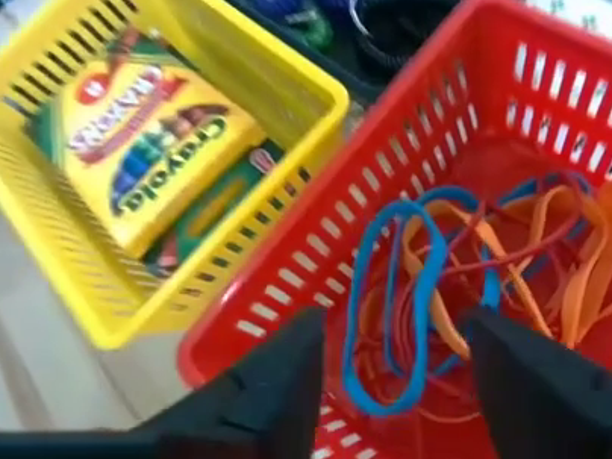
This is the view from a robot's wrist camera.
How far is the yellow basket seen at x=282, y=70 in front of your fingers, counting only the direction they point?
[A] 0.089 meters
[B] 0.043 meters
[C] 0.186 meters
A
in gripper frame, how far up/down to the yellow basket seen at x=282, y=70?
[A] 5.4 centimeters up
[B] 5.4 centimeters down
A
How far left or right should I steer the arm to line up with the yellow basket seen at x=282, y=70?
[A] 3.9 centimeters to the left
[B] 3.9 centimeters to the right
A
